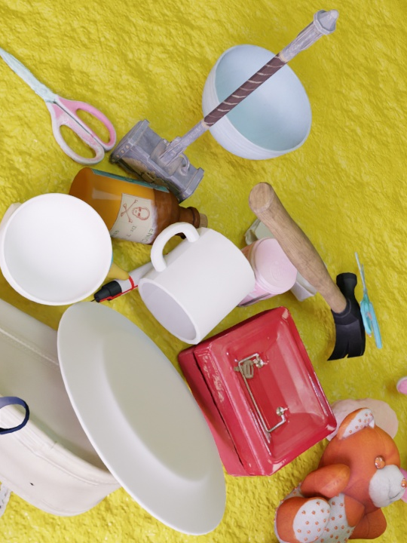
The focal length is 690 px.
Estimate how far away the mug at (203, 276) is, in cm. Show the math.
Edges: (153, 316), (230, 240)
Physical size across the view ≈ 11.6 cm
Size in pixels = √((230 − 153)² + (316 − 240)²) = 108 px
Depth = focal length × physical size ÷ size in pixels = 690 × 11.6 ÷ 108 = 74.1 cm
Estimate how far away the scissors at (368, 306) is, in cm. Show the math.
Edges: (354, 254), (380, 348)
Physical size across the view ≈ 12.8 cm
Size in pixels = √((380 − 354)² + (348 − 254)²) = 98 px
Depth = focal length × physical size ÷ size in pixels = 690 × 12.8 ÷ 98 = 90.1 cm
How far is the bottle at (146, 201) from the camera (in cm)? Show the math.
Edges: (69, 189), (206, 226)
Physical size across the view ≈ 15.7 cm
Size in pixels = √((206 − 69)² + (226 − 189)²) = 142 px
Depth = focal length × physical size ÷ size in pixels = 690 × 15.7 ÷ 142 = 76.3 cm
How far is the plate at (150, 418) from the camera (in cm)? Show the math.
Edges: (75, 303), (207, 532)
Physical size across the view ≈ 24.8 cm
Size in pixels = √((207 − 75)² + (532 − 303)²) = 264 px
Depth = focal length × physical size ÷ size in pixels = 690 × 24.8 ÷ 264 = 64.8 cm
